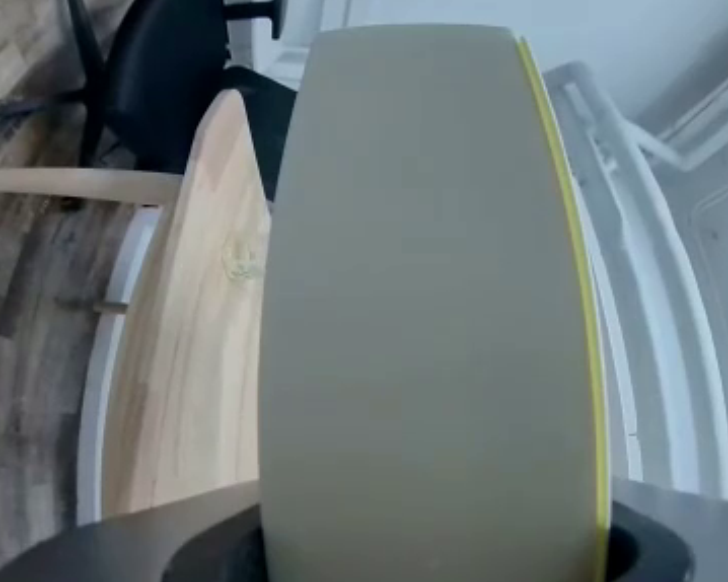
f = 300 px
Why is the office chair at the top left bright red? The chair at the top left is black, not bright red.
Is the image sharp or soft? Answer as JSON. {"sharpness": "soft"}
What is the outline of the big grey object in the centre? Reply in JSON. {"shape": "roughly rectangular, with bowed sides"}
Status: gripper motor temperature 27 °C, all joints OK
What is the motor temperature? 27 °C
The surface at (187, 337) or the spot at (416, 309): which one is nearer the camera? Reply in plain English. The spot at (416, 309) is closer to the camera.
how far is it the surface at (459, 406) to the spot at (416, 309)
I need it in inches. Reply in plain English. They're about 1.0 inches apart.
